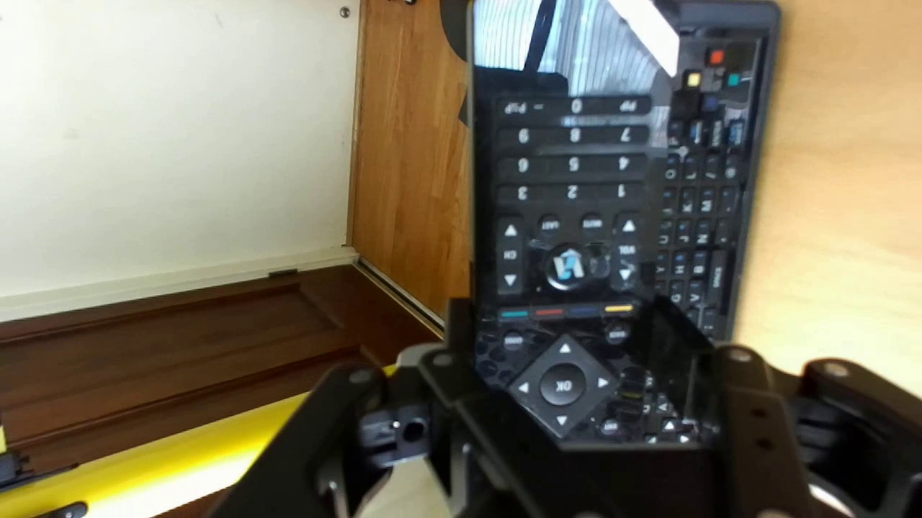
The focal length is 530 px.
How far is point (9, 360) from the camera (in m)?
1.401
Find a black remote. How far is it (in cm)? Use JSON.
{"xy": [616, 141], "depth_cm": 14.4}
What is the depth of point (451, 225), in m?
1.598
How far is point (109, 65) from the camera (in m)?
1.509
